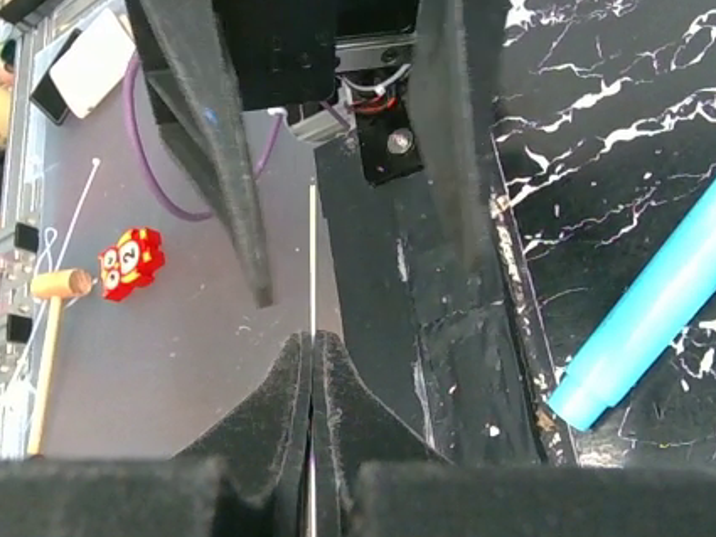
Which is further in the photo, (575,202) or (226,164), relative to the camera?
(575,202)

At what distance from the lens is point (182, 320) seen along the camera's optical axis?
56.6cm

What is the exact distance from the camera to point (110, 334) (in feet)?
2.013

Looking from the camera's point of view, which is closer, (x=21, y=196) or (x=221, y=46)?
(x=221, y=46)

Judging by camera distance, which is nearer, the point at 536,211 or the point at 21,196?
the point at 536,211

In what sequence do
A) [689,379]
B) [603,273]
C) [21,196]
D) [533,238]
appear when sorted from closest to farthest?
[689,379], [603,273], [533,238], [21,196]

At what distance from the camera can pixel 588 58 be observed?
0.431m

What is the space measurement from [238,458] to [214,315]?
482 millimetres

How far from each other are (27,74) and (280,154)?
0.508 meters

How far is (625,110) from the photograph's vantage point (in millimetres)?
409

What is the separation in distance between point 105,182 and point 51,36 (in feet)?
1.016

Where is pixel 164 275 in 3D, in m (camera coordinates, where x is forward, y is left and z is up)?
(0.594, 0.177, -0.006)

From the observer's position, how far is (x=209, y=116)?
15.9 cm

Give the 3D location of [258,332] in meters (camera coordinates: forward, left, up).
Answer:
(0.517, 0.079, -0.050)

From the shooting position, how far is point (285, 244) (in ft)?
1.729

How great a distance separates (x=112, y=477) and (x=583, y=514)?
0.023 meters

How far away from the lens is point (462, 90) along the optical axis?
169 mm

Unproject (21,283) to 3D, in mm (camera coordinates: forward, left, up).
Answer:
(718, 378, -17)

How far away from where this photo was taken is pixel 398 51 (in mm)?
220

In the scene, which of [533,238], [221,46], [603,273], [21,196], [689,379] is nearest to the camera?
[221,46]

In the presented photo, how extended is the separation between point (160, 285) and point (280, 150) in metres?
0.166

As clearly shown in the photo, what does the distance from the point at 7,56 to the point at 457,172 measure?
113.02 inches

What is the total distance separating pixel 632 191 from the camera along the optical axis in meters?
0.395
